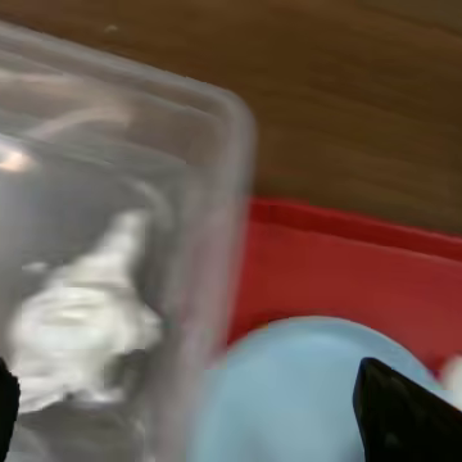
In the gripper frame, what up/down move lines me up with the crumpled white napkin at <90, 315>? 5.9 centimetres down
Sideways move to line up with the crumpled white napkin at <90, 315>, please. 4.9 centimetres to the left
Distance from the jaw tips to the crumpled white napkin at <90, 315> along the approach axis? 10.1 centimetres
